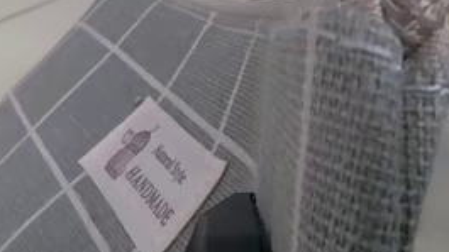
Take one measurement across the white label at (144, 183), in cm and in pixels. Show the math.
Actual size ≈ 2.1 cm
Edge pixels: (115, 213), (191, 137)
Apparent size = √((191 − 115)² + (213 − 137)²) = 107 px
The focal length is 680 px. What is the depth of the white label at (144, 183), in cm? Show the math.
Distance from the camera = focal length × actual size / apparent size = 680 × 2.1 / 107 = 13.3 cm
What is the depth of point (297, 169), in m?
0.06
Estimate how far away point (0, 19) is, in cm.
34.6
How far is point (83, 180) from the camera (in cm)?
14.9
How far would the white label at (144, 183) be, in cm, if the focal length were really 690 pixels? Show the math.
Distance from the camera = focal length × actual size / apparent size = 690 × 2.1 / 107 = 13.5 cm
